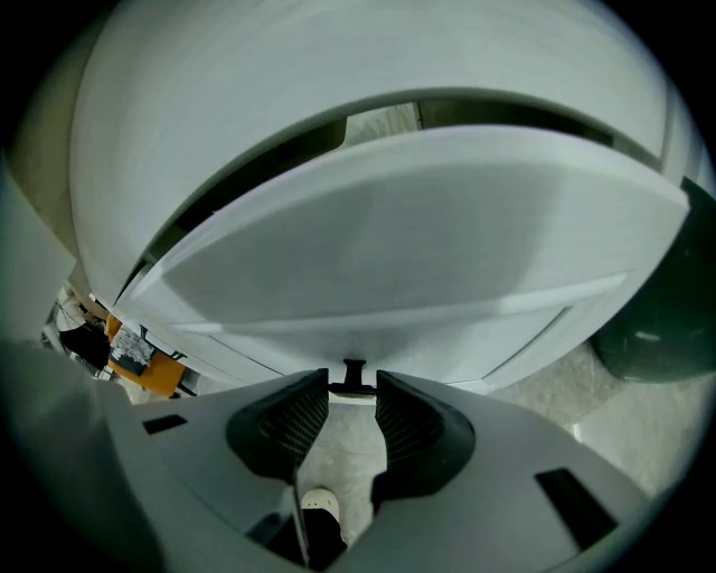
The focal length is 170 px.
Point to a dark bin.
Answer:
(660,325)

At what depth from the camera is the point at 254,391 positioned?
0.235ft
